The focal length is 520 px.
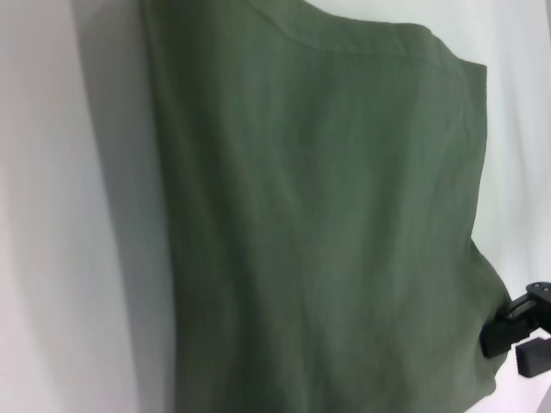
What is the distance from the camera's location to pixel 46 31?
0.147 metres

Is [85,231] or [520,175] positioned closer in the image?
[85,231]

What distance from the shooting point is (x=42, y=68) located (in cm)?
14.5

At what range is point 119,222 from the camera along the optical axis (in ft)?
0.521

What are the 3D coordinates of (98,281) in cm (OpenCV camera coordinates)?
(-4.9, 2.1, 15.2)

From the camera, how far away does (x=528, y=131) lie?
1.838 ft

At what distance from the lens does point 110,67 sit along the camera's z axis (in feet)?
0.531

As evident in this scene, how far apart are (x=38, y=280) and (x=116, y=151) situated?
0.045 m

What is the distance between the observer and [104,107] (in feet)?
0.522

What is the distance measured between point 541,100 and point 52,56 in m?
0.619

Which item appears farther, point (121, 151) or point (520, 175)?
point (520, 175)

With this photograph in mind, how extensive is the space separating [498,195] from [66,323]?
0.410 m

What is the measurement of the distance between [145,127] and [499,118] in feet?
1.326

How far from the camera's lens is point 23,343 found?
0.135 m

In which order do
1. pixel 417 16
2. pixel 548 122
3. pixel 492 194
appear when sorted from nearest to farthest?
pixel 417 16 → pixel 492 194 → pixel 548 122

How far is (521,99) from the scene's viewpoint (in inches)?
21.73

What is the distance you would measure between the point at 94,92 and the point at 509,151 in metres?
0.441

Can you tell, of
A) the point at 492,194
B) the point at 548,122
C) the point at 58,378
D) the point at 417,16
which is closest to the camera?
the point at 58,378

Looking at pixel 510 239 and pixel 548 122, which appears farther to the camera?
pixel 548 122

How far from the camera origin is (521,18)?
0.583m

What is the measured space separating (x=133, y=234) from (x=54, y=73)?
0.051 m

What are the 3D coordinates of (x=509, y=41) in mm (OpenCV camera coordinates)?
(241, -170, 534)

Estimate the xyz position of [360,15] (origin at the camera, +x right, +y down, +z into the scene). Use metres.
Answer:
(0.050, -0.106, 0.290)
